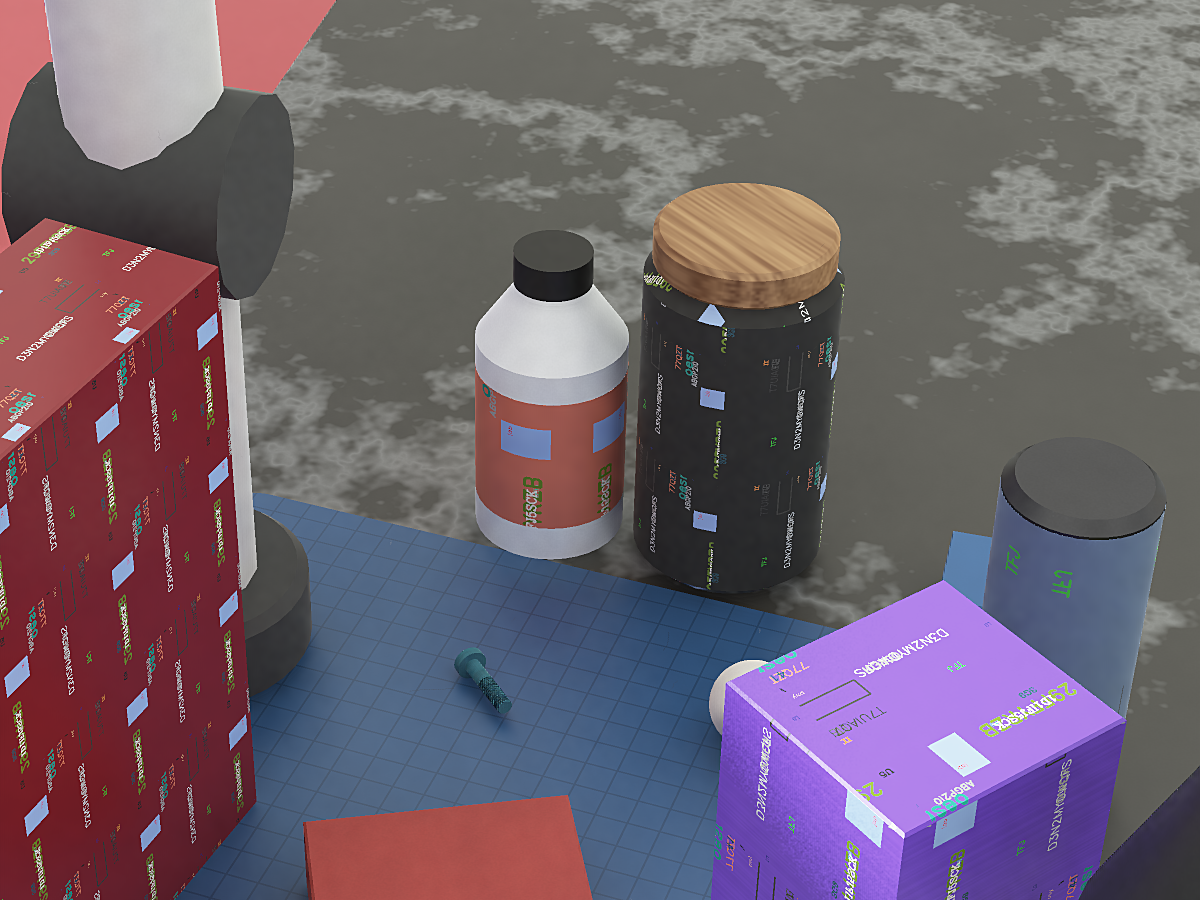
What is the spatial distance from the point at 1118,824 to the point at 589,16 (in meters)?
0.64

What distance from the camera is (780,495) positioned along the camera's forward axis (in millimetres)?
967

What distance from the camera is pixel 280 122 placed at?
855 mm

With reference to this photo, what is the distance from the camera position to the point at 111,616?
768mm

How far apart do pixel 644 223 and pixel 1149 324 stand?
238mm

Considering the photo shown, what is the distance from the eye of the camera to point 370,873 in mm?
831

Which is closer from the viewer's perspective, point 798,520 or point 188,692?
point 188,692

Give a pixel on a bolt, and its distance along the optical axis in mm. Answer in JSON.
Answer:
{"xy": [476, 671], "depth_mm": 944}

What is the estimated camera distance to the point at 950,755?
625 millimetres

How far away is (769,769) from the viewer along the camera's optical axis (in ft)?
2.11

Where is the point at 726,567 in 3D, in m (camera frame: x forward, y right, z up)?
(0.982, 0.048, -0.044)

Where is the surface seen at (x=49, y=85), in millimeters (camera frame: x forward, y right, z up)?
(834, -176, 117)

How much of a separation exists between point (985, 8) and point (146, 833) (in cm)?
77.6

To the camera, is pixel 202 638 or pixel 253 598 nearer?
pixel 202 638

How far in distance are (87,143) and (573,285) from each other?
20.9cm

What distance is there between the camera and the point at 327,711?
0.94 m

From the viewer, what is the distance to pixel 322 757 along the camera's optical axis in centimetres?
91.7

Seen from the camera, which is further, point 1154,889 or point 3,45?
point 3,45

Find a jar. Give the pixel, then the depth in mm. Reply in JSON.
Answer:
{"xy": [736, 386], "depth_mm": 934}
